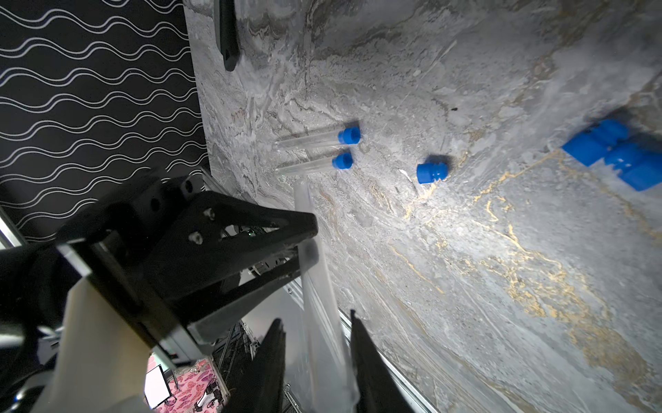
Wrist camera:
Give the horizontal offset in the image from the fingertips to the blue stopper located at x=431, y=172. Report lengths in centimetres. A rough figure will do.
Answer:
9 to the right
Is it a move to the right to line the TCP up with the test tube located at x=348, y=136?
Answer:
yes
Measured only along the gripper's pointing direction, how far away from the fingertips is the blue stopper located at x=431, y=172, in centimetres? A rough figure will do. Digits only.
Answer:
11
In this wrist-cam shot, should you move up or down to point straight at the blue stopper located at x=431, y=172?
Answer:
up
